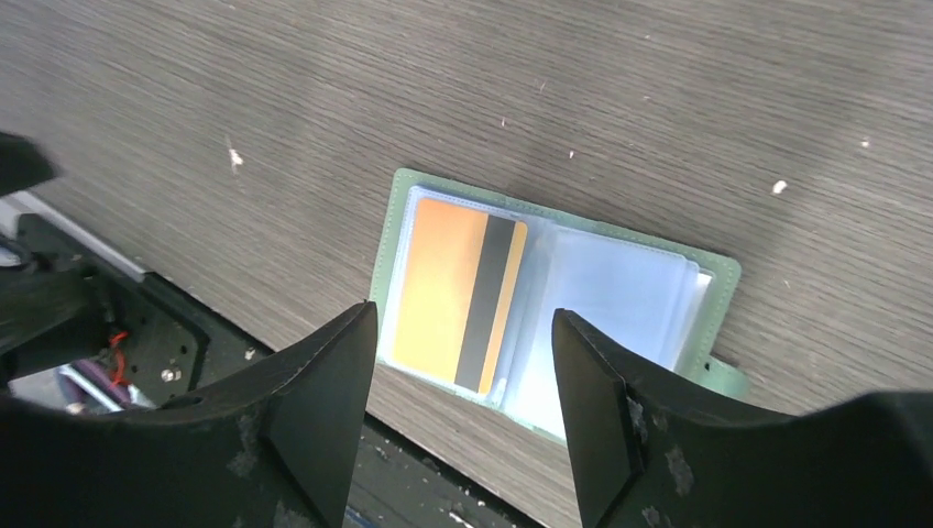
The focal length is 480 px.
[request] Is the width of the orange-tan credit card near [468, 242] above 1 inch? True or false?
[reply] True.
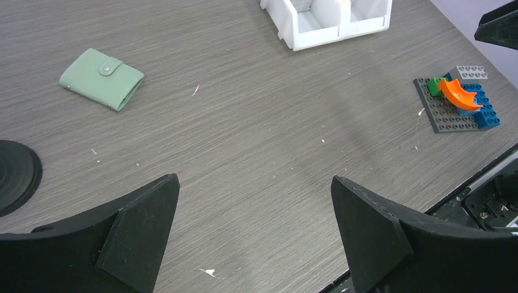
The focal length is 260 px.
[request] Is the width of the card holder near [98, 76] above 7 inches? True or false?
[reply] False.
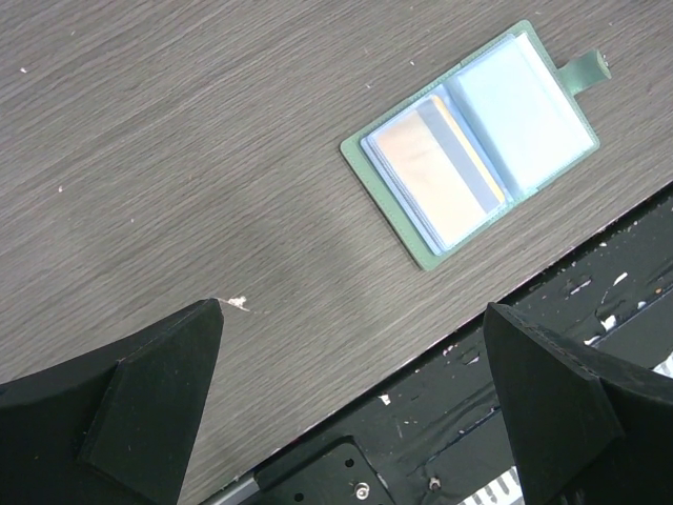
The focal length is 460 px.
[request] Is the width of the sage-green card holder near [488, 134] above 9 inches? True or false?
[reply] False.
